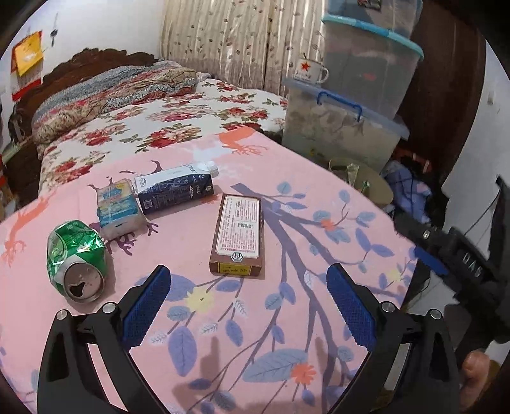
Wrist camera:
Q: If the fingers spread to 12 centimetres, is the brown box at (238, 245) too wide for them? Yes or no?
A: no
Q: If the robot picked up the brown box at (238, 245), which horizontal direction would it need to carry it to reach the pale tissue pack at (119, 213)?
A: left
Q: Determine whether the brown box at (238, 245) is down or up from the star mug at (309, 71) in the image.
A: down
Q: Which horizontal direction does the pale tissue pack at (119, 213) take toward the star mug at (309, 71) in this image, right or left?
A: right
Q: To get the star mug at (309, 71) onto the pale tissue pack at (119, 213), is the required image direction down or up?
A: down
Q: If the robot picked up the brown box at (238, 245) and set it down at the star mug at (309, 71), would the object move farther from the camera or closer to the camera?
A: farther
Q: Seen from the camera, does the star mug at (309, 71) have to move closer or farther to get over to the pale tissue pack at (119, 213)?
A: closer
